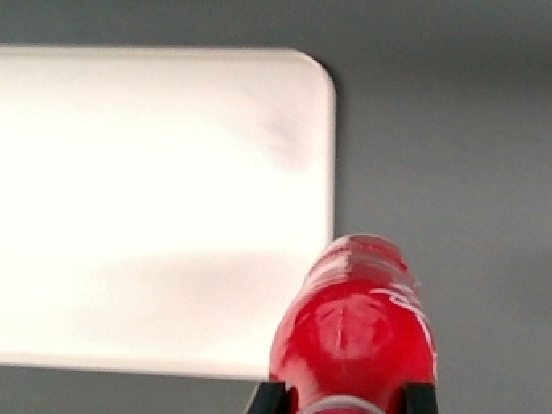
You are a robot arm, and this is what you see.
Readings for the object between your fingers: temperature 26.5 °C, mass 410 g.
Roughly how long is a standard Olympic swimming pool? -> 50 metres
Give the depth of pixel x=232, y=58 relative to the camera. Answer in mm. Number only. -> 511
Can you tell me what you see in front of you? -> I see a shiny red bottle between two dark gripper fingers, with a pale, flat tray beside it on a grey surface.
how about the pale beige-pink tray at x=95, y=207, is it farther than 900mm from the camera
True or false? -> False.
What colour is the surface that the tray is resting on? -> Grey
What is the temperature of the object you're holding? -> 26.5 °C
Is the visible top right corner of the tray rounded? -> Yes, that corner is rounded.
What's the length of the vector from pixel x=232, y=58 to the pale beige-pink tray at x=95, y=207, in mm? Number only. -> 170
